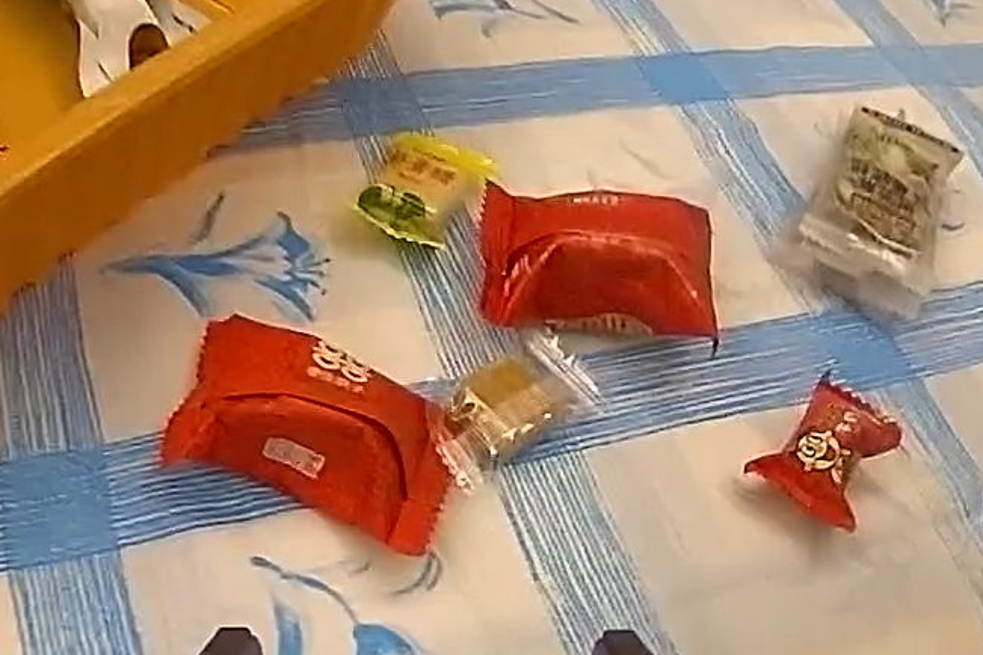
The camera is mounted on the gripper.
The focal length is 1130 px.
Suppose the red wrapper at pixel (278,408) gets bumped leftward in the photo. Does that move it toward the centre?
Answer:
no
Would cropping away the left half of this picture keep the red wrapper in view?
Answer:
no
